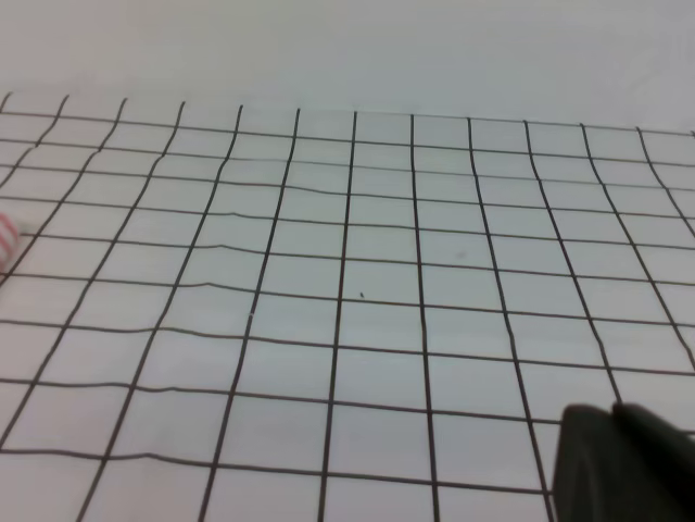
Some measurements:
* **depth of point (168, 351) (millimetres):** 343
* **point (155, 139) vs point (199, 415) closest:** point (199, 415)
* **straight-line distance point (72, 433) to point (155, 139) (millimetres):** 282
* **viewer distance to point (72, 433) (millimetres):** 298
